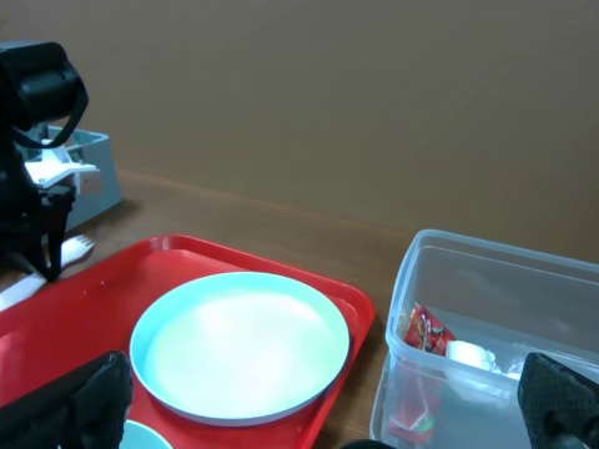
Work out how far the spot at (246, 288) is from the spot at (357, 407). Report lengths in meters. 0.17 meters
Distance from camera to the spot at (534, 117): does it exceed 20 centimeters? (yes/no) Yes.
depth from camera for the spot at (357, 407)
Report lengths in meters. I'd estimate 0.32 meters.
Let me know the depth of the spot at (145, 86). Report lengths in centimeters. 69 centimeters or so.
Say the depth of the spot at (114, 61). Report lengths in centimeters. 70 centimeters, roughly.
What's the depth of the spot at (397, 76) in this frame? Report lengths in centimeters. Close to 53 centimeters.
